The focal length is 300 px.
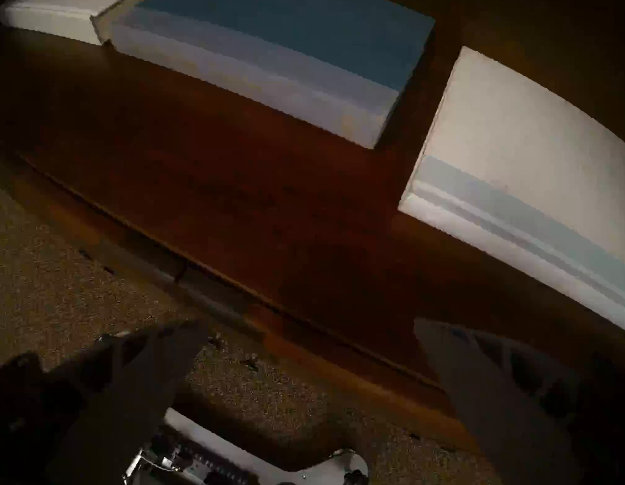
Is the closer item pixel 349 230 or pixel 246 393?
pixel 349 230

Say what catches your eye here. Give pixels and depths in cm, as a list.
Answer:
- plain white book (541,177): 19.5 cm

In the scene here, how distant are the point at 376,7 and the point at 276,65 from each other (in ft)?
0.42

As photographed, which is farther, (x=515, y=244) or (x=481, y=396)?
(x=515, y=244)

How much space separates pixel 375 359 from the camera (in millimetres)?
160

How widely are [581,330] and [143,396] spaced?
0.25 meters

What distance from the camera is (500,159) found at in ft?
0.64

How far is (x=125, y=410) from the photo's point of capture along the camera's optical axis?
65 millimetres

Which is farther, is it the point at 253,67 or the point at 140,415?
the point at 253,67

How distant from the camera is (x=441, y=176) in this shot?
0.18 metres

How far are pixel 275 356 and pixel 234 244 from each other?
0.228 ft

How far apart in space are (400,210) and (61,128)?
0.26 meters

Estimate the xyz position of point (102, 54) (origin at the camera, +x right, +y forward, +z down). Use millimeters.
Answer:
(-190, 234, -170)

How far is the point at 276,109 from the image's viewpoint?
0.717 ft

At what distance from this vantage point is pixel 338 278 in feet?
0.56

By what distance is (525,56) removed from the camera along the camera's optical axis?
9.21 inches

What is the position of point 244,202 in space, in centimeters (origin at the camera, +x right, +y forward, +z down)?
(-4.3, 18.6, -2.5)

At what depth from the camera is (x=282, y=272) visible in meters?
0.17
